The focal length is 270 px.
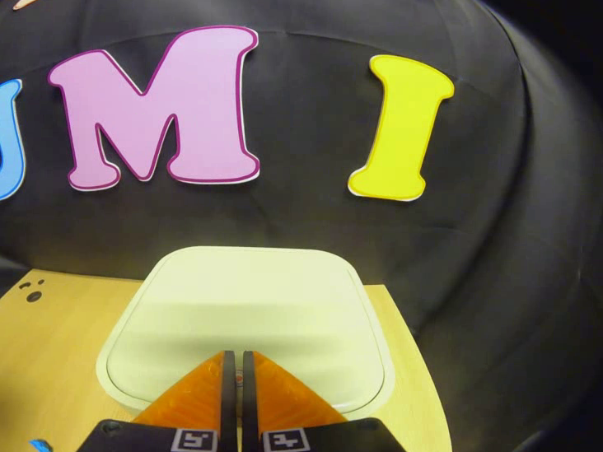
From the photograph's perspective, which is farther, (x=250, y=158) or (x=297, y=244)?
(x=297, y=244)

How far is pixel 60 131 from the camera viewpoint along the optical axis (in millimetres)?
278

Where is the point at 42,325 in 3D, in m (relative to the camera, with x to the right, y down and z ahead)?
(-0.573, 0.252, 0.337)

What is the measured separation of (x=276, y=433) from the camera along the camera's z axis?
5.9 cm

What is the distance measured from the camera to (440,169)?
0.44 m

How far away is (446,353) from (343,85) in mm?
777

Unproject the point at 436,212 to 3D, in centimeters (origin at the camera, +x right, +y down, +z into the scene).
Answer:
(28.5, -3.7, 50.2)

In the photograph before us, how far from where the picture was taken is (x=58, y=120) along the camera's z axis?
0.27m

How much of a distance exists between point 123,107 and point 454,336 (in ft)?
3.08

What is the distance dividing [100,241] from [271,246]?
0.37 m

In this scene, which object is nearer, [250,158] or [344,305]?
[344,305]

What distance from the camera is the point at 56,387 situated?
22.3cm

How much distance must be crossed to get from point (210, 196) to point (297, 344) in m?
0.33

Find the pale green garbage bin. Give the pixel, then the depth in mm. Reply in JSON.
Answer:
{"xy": [245, 314], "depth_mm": 188}

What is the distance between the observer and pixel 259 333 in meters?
0.17

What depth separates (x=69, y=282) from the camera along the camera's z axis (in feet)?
1.61

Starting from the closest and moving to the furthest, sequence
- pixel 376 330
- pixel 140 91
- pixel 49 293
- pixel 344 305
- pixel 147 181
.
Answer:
pixel 376 330 < pixel 344 305 < pixel 140 91 < pixel 147 181 < pixel 49 293

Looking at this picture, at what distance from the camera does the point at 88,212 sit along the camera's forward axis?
38.9 cm
